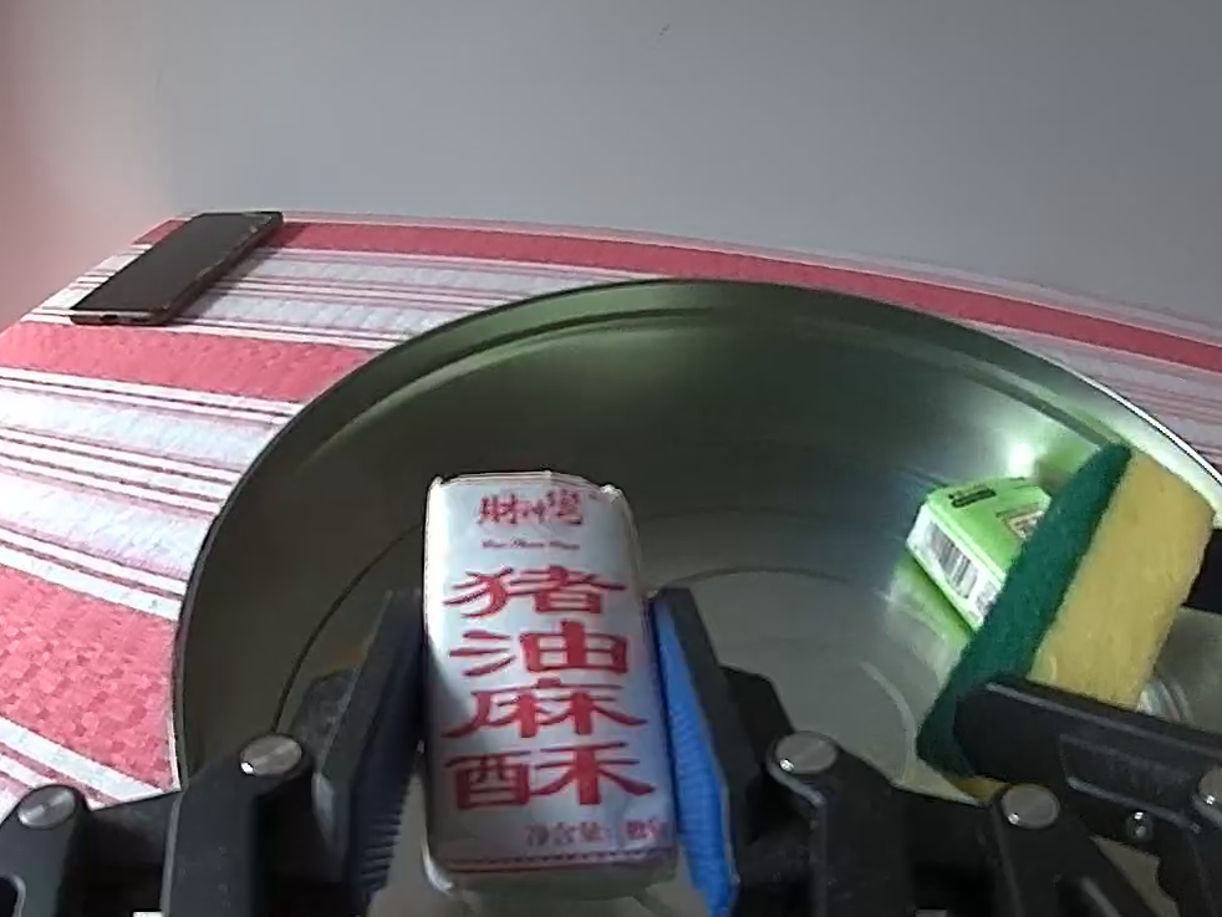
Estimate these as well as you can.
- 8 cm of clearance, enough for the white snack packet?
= yep
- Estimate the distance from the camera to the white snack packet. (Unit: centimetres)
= 9.1
